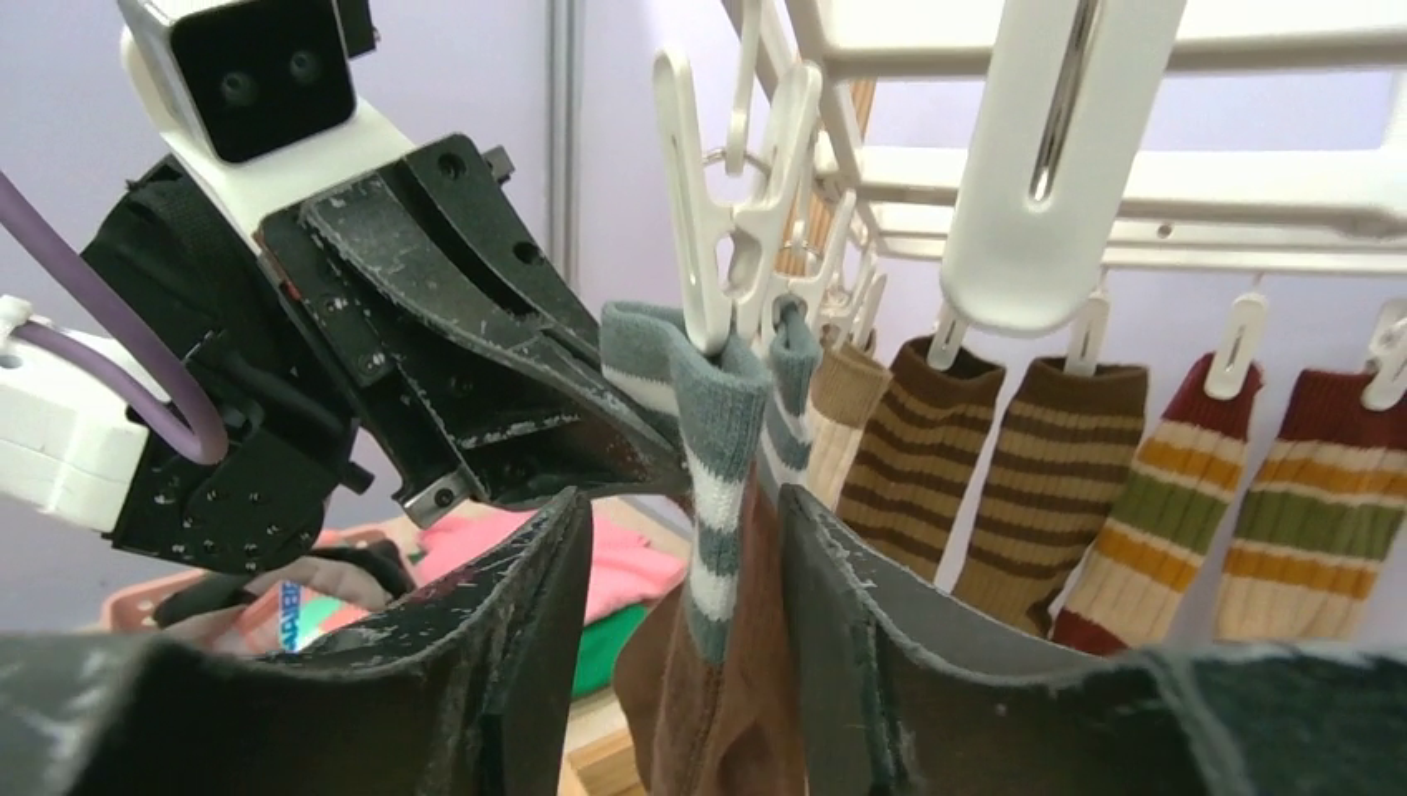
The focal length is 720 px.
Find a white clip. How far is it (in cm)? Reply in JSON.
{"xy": [1233, 357], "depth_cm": 36.4}
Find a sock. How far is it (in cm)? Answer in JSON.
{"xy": [1175, 498], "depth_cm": 38.5}
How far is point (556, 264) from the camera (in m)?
0.907
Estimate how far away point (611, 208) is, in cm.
84.7
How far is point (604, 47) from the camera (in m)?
0.785
